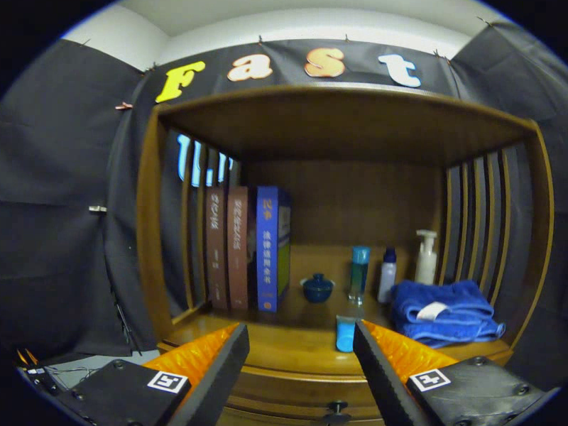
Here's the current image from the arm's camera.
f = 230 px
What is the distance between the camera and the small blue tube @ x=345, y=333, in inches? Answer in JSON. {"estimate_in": 12.3}
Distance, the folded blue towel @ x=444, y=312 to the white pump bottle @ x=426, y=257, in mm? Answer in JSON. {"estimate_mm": 204}
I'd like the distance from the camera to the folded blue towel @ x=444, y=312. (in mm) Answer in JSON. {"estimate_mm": 255}
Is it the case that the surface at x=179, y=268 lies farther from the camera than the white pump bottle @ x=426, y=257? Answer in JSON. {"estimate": true}
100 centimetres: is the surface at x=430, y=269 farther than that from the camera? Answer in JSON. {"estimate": false}
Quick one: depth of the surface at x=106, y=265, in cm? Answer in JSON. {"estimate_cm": 96.9}
